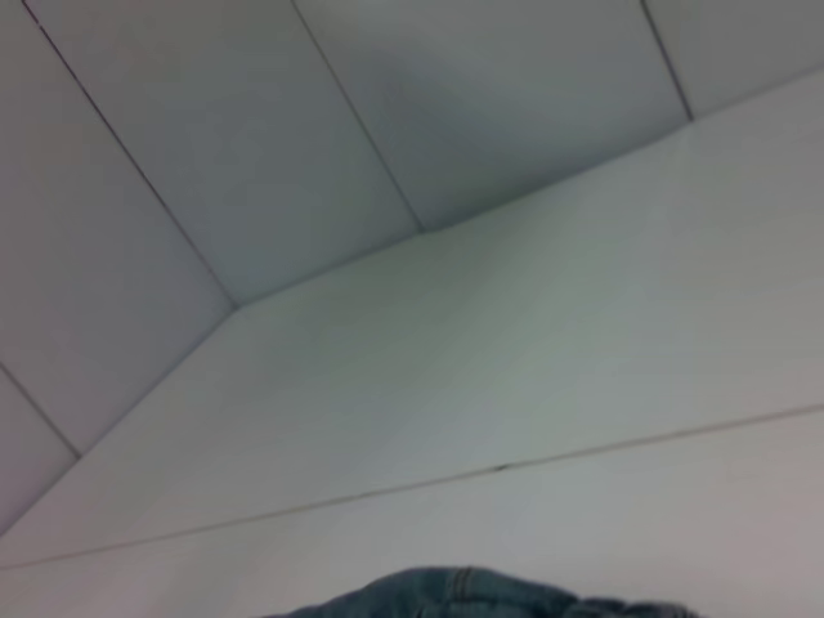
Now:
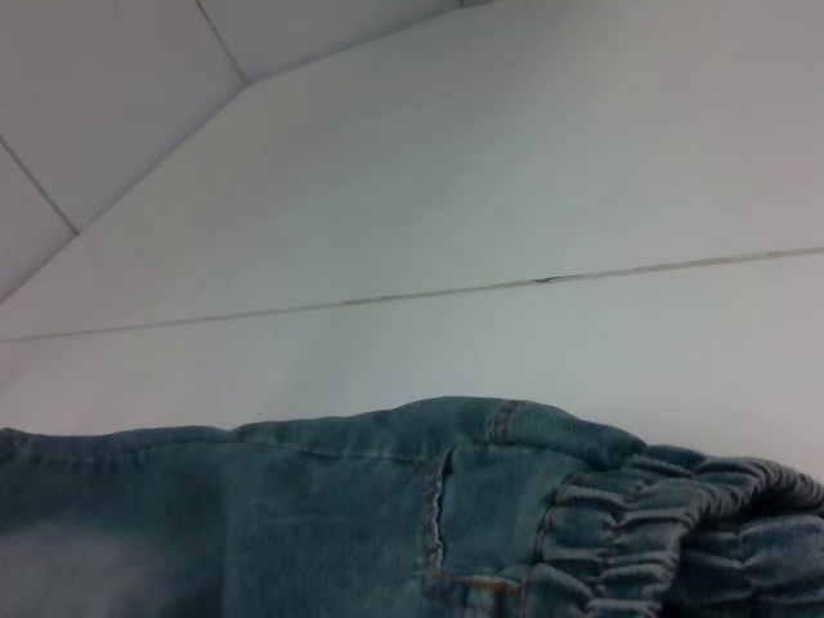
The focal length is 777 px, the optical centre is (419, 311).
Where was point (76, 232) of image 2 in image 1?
[78, 456]
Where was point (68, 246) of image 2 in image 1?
[70, 471]
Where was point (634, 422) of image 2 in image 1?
[577, 585]
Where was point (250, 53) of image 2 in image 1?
[239, 281]
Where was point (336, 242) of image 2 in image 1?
[320, 446]
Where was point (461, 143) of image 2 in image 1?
[426, 349]
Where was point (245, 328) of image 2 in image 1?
[239, 534]
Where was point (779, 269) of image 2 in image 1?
[685, 442]
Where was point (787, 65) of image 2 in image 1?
[685, 270]
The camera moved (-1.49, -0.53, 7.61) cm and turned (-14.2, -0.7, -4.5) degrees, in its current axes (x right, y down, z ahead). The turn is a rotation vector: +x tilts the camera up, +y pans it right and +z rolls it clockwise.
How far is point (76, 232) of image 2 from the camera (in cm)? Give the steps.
Same point in image 1: (78, 456)
Lens distortion: small
Without the rotation = (78, 456) rotated by (14.2, 0.7, 4.5) degrees = (90, 235)
Disparity in x = 90 - 76 = 14 px
Pixels from centre = 90 - 419 = -329 px
Depth = (focal length * move right - pixels from centre * move ahead) / disparity = (777 * (-1.49) - (-329) * 7.61) / 14 = (-1157.73 - (-2503.69)) / 14 = 1345.96 / 14 = 96.1 cm
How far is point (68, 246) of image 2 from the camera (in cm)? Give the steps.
Same point in image 1: (70, 471)
Lens distortion: small
Without the rotation = (70, 471) rotated by (14.2, 0.7, 4.5) degrees = (83, 249)
Disparity in x = 83 - 68 = 15 px
Pixels from centre = 83 - 419 = -336 px
Depth = (focal length * move right - pixels from centre * move ahead) / disparity = (777 * (-1.49) - (-336) * 7.61) / 15 = (-1157.73 - (-2556.96)) / 15 = 1399.23 / 15 = 93.3 cm
